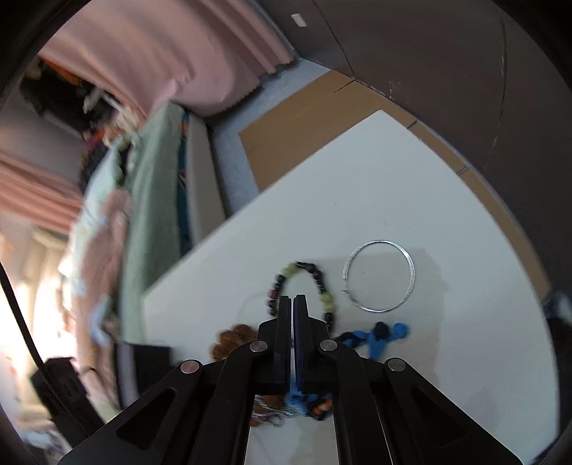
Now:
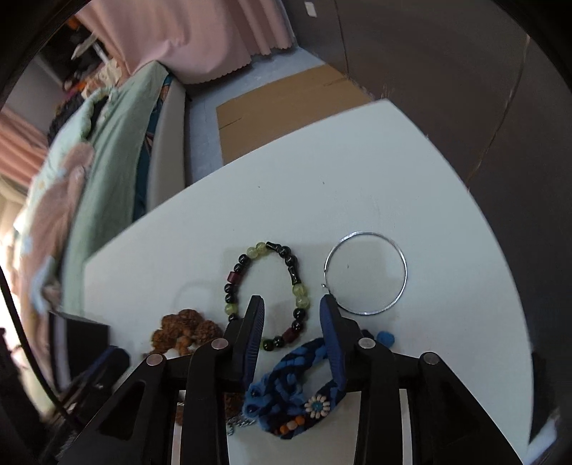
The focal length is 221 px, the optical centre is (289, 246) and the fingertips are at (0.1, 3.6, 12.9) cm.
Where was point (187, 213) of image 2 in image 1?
[230, 244]
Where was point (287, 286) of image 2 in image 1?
[317, 296]
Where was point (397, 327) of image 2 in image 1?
[411, 319]
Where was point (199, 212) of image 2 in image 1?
[240, 242]
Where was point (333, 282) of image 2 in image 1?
[353, 288]
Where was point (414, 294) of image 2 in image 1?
[424, 290]
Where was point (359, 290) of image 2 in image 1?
[375, 292]
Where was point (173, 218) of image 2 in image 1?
[218, 250]
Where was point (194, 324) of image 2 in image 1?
[245, 335]
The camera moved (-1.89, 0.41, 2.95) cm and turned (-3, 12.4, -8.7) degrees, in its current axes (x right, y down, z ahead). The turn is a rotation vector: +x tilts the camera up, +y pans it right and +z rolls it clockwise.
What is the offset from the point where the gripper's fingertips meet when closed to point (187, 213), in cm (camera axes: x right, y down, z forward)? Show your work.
Match in image 1: (230, 244)
Lens distortion: too large to triangulate
Depth: about 18.3 cm
Right of the camera: about -9.2 cm
Down from the camera: about -3.0 cm
From the fingertips = (right, down, depth) - fingertips = (-9.2, -3.0, 18.3) - (0.1, 3.6, 12.9) = (-9.3, -6.6, 5.4) cm
Between the fingers? no
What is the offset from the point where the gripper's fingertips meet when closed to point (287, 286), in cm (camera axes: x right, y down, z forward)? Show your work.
Match in image 1: (317, 296)
Lens distortion: small
Corrected for the turn = (317, 296) rotated by (3, -12.4, 8.7) degrees = (262, 284)
Shift in x = 262 - 287 = -25 px
Pixels from centre = 262 - 289 = -27 px
Depth = (focal length * move right - pixels from centre * move ahead) / shift = (221 * (-1.89) - (-27) * 2.95) / (-25) = (-417.69 - (-79.65)) / (-25) = -338.04 / (-25) = 13.5 cm
Right of the camera = (x - centre x) * depth / focal length = (287 - 289) * 13.5 / 221 = -0.1 cm
Down from the camera = (y - centre y) * depth / focal length = (286 - 246) * 13.5 / 221 = 2.4 cm
From the fingertips = (right, down, depth) - fingertips = (-0.1, 2.4, 13.5) - (0.1, 3.6, 12.9) = (-0.2, -1.2, 0.6) cm
Between the fingers? maybe
